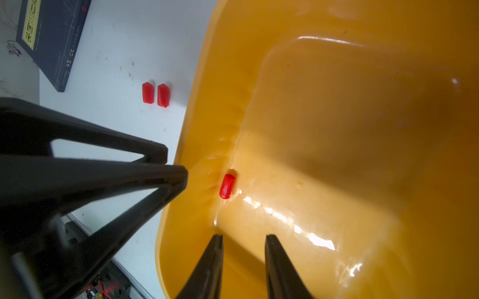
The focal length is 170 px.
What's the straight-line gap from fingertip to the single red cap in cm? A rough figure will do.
7 centimeters
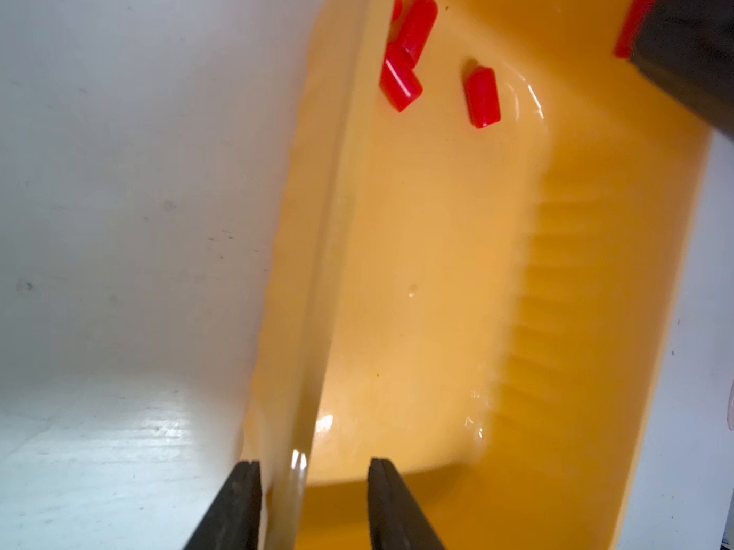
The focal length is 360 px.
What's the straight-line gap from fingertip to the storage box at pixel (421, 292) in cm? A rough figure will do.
10 centimeters
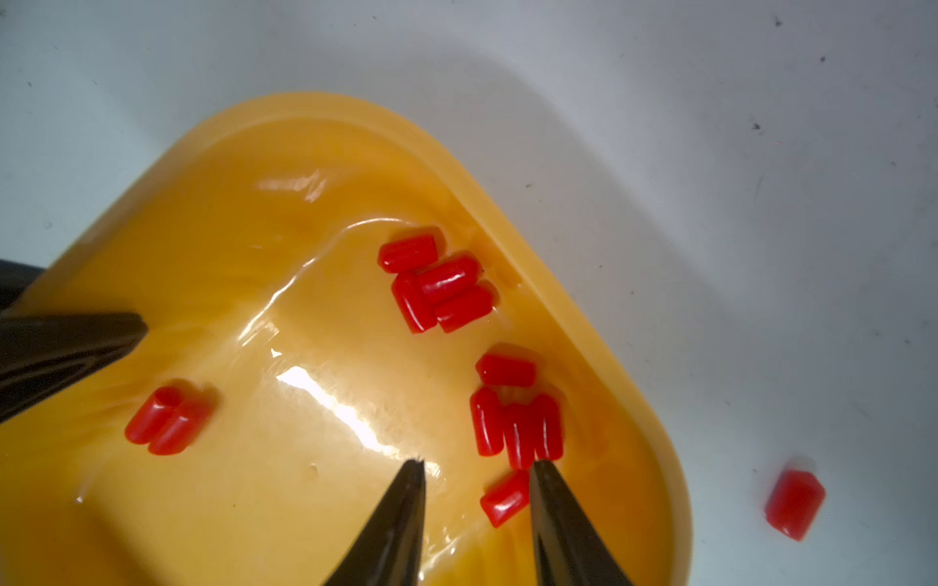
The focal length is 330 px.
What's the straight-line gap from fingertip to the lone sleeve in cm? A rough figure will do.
14 centimeters
